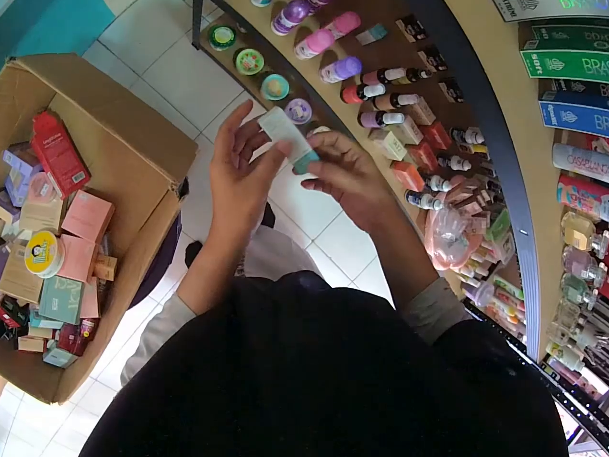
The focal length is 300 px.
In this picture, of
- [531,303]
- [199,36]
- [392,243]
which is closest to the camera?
[392,243]

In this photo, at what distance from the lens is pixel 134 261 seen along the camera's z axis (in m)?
0.478

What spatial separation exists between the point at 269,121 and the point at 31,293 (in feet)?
1.747

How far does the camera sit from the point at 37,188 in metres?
0.364

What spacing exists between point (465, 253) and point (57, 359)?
1.071m

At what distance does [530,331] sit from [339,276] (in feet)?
2.859

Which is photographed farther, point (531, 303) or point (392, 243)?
point (531, 303)

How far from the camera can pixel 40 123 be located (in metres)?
0.350

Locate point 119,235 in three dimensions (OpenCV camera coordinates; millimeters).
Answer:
(-362, 9, 497)

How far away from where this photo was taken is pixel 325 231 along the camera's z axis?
122.8 cm

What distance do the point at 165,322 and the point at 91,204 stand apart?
1.030ft

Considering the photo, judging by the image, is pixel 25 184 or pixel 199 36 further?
pixel 199 36

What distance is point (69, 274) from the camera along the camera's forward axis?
398 mm

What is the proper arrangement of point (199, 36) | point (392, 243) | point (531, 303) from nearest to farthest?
point (392, 243) → point (531, 303) → point (199, 36)

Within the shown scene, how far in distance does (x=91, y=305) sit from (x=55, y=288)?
88mm

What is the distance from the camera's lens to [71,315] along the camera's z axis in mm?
387

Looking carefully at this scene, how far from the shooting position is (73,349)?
0.420 meters

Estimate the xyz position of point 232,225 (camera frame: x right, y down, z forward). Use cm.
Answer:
(-6.7, -0.3, 27.2)

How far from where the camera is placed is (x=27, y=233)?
0.388m

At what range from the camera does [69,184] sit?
0.388 m

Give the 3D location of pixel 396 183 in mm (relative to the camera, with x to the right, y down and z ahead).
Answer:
(221, -109, 676)

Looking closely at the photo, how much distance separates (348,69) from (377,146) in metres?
0.197
